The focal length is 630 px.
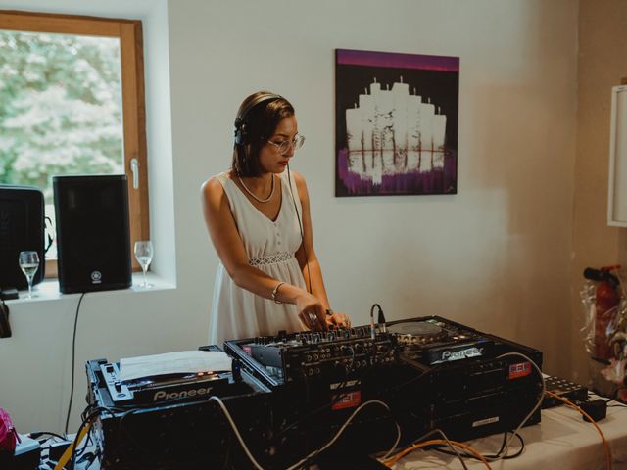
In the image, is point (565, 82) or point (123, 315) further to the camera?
point (565, 82)

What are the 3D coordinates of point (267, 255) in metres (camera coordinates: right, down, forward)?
(-0.15, 0.06, 2.02)

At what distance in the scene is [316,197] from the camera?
3.04m

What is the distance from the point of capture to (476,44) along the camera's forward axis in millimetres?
3330

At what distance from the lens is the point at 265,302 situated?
6.65 ft

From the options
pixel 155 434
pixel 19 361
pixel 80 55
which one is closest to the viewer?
pixel 155 434

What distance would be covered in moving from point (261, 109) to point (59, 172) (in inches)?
62.2

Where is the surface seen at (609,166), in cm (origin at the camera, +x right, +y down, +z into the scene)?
(143, -33, 302)

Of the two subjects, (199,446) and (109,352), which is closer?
(199,446)

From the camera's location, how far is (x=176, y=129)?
2738 mm

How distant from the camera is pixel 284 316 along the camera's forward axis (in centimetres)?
203

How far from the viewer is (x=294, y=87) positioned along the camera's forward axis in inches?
116

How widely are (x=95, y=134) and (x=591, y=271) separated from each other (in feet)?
8.79

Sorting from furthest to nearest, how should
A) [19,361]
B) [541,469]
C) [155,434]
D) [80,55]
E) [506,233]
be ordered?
[506,233]
[80,55]
[19,361]
[541,469]
[155,434]

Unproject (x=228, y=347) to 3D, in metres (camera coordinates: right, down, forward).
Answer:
(-0.22, 0.28, 1.59)

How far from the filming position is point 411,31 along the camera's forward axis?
124 inches

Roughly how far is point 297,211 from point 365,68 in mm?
1254

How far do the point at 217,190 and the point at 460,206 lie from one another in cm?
181

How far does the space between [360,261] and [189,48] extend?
1295 millimetres

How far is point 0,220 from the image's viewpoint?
2545mm

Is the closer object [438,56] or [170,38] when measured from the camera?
[170,38]

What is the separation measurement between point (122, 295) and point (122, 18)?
4.39 ft

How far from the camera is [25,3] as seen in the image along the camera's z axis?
2758 millimetres
